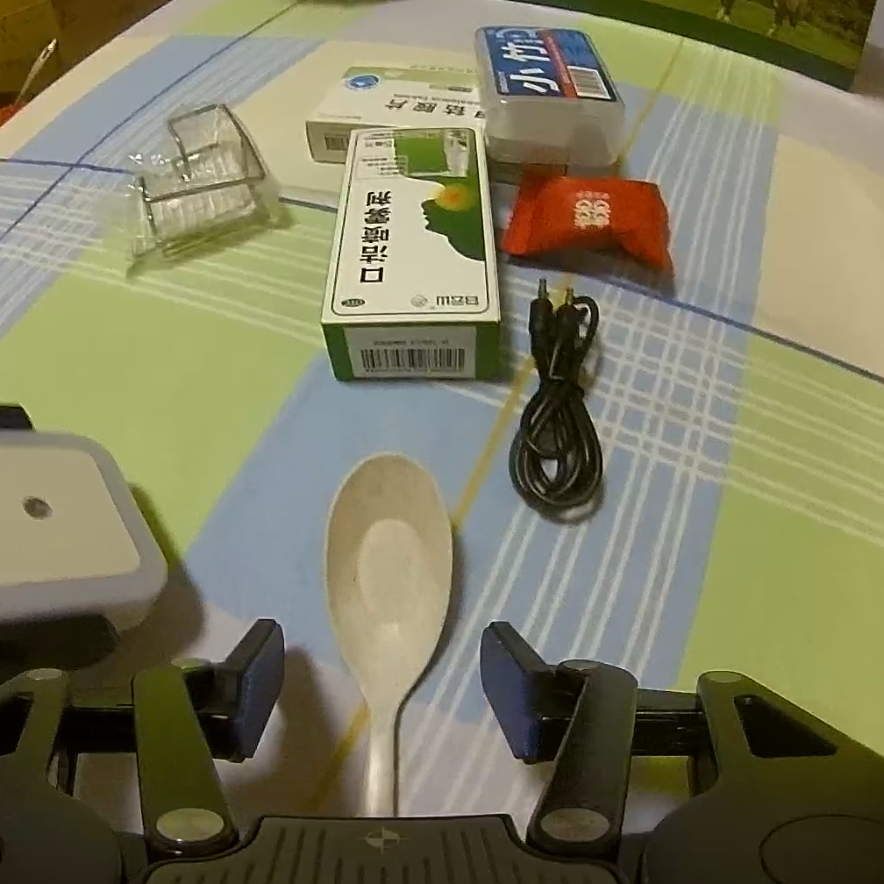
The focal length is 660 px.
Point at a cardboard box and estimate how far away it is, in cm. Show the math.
Pixel: (415, 285)
Opposite edges: (333, 253), (495, 252)
Span in pixels = √((495 - 333)² + (253 - 252)²) = 162 px
Actual span ≈ 5.5 cm
Distance from the camera = focal length × actual span / span in pixels = 660 × 5.5 / 162 = 22.4 cm
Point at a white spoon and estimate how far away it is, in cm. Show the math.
Pixel: (390, 527)
Opposite edges: (334, 634), (440, 634)
Span in pixels = 440 - 334 = 106 px
Actual span ≈ 2.8 cm
Distance from the camera = focal length × actual span / span in pixels = 660 × 2.8 / 106 = 17.4 cm
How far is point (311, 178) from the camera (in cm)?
28.8
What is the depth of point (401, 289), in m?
0.204
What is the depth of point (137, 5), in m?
0.972
